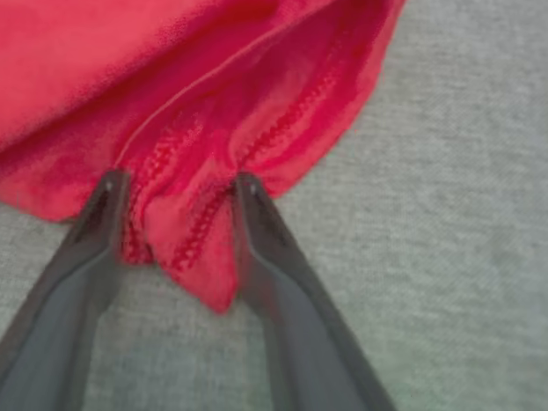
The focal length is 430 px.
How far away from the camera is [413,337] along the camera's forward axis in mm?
92

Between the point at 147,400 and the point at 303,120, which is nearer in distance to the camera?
the point at 147,400

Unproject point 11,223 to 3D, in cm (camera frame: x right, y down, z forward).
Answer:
(-6.1, 0.5, 9.1)

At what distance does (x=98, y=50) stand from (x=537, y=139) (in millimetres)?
103

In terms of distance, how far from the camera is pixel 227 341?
87 millimetres

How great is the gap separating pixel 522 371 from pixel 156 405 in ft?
0.225

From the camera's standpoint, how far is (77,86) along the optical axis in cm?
8.6

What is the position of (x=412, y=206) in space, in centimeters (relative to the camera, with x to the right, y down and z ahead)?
(2.9, 0.0, 10.1)

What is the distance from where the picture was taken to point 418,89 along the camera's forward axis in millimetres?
113

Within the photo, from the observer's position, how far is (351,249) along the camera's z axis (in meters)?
0.096

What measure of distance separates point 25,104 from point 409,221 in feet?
0.286

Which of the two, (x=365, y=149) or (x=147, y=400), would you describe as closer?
(x=147, y=400)

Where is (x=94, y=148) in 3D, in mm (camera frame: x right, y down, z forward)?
(-43, -13, 97)

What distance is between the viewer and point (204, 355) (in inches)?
3.37

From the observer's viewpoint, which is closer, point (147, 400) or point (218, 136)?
point (147, 400)

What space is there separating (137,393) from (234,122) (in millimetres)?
63

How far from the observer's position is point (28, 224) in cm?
9.2

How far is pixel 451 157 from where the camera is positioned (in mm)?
107

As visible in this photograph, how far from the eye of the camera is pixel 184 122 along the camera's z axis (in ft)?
0.332

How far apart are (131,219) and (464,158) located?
0.076 m

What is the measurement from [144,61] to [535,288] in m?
0.092
